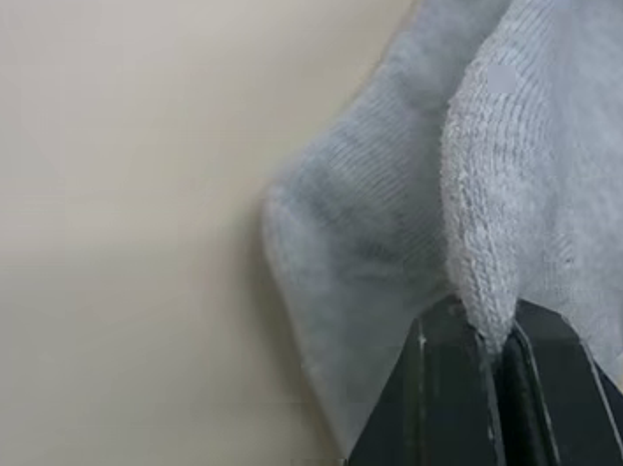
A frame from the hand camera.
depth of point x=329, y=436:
12 cm
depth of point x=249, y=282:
12 cm
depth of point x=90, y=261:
12 cm
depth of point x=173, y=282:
12 cm
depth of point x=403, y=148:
14 cm
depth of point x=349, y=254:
12 cm
